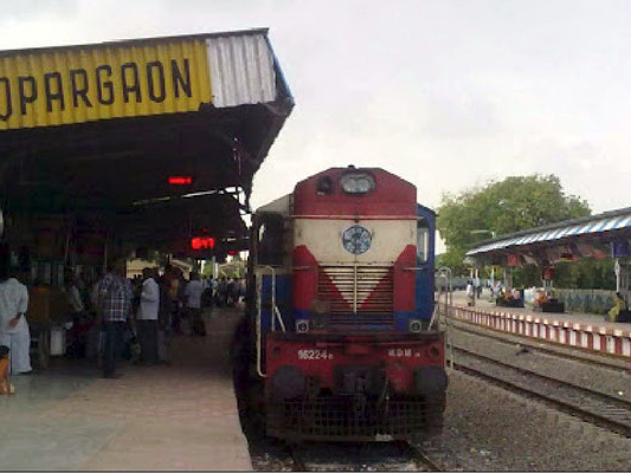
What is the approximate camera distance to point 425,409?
965 cm

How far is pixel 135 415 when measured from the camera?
9580mm

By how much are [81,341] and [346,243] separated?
766cm

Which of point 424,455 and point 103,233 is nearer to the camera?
point 424,455

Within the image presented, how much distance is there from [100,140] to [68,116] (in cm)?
129

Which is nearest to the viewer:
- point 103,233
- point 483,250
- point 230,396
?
point 230,396

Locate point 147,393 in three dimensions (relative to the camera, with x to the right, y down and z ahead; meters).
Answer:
(-2.20, 2.05, 11.40)

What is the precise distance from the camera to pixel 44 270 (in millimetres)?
19382

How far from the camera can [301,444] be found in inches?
395

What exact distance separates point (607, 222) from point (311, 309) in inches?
850

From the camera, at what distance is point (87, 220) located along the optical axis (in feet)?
67.3

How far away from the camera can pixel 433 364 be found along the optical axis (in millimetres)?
9527

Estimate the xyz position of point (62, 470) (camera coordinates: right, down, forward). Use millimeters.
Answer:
(-1960, 1809, 6760)

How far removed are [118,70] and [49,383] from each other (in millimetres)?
4403

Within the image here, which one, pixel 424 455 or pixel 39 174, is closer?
pixel 424 455

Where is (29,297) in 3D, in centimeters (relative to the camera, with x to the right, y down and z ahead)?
(-435, 93, 1329)

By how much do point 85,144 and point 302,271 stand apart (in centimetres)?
471

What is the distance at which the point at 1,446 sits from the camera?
7726 mm

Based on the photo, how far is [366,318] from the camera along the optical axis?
9.93 m

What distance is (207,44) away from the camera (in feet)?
38.4

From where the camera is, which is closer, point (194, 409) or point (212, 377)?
point (194, 409)

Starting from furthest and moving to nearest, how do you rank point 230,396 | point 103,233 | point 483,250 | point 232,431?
point 483,250 → point 103,233 → point 230,396 → point 232,431

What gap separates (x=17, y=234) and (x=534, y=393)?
10588 millimetres
